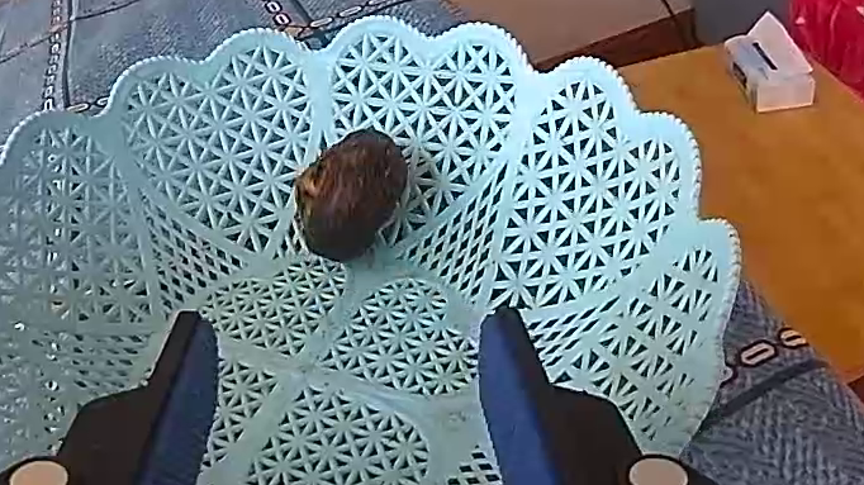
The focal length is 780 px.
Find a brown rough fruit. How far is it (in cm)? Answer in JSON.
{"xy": [351, 190], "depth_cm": 22.4}
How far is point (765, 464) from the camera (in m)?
0.153
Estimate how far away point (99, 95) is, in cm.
36.3
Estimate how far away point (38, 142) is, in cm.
23.9
